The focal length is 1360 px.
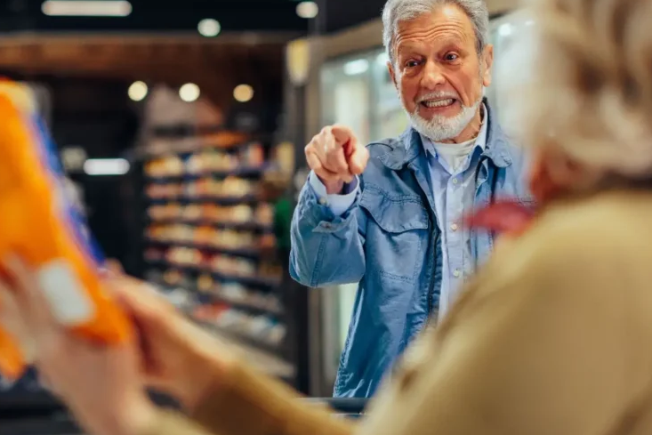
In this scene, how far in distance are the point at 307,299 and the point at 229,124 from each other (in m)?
8.42

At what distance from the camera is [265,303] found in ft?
45.7

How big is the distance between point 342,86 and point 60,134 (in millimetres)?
17581

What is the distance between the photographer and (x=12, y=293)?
3.47ft

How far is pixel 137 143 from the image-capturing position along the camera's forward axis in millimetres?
23435

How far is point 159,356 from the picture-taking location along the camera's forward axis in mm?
1175

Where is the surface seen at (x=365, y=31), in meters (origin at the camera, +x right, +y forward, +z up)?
(0.21, 7.50, 1.02)

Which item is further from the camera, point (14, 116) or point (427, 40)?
point (427, 40)

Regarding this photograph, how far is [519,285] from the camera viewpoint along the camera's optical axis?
100 centimetres

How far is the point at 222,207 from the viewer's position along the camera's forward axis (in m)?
15.9

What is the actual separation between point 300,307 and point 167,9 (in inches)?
467

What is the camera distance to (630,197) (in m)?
1.08

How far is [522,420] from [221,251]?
15011 millimetres

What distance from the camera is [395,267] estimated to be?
2.58 m

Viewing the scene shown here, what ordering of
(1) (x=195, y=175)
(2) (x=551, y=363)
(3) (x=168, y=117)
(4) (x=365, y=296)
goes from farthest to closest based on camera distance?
(3) (x=168, y=117) → (1) (x=195, y=175) → (4) (x=365, y=296) → (2) (x=551, y=363)

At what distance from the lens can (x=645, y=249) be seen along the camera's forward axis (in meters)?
1.03

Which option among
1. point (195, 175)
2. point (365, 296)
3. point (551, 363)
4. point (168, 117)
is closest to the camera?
point (551, 363)

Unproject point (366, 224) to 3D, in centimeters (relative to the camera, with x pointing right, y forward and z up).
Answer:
(8, 264, -1)

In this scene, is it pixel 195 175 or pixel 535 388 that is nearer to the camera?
pixel 535 388

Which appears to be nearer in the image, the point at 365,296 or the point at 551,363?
the point at 551,363

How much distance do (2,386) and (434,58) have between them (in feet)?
22.2

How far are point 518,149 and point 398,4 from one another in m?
0.39

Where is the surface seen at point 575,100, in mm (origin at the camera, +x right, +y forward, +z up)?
(195, 1084, 91)
